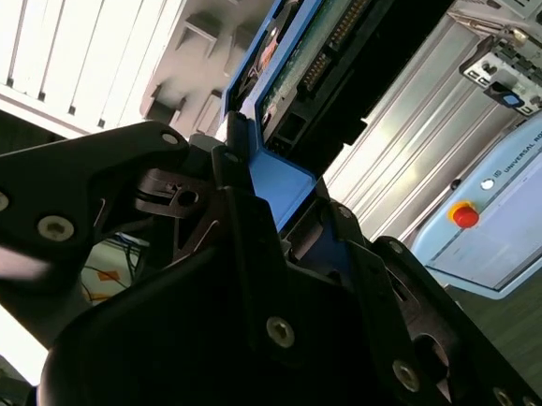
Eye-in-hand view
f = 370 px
how wide would u say the red button at (465, 216) is
In cm, please. Round it. Write numbers in words.

Three centimetres.

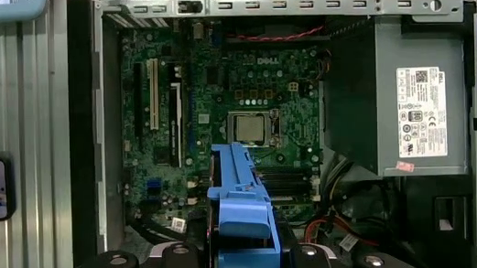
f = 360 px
how wide would u say the white sticker at (422, 134) is
In cm, please. Round it. Write numbers in words.

Four centimetres.

